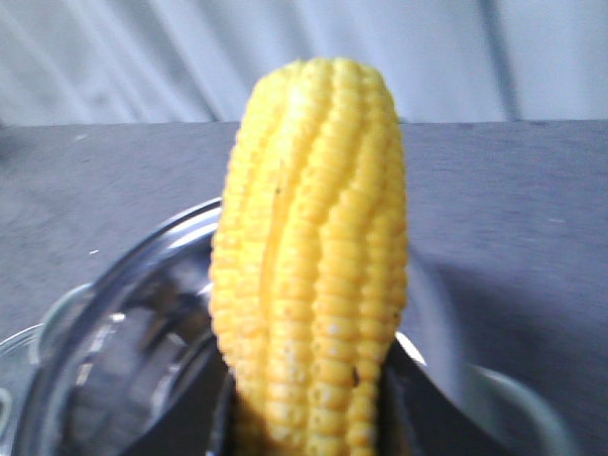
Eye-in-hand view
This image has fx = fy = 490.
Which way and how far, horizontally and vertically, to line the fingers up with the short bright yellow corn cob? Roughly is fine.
That's 0 centimetres right and 4 centimetres up.
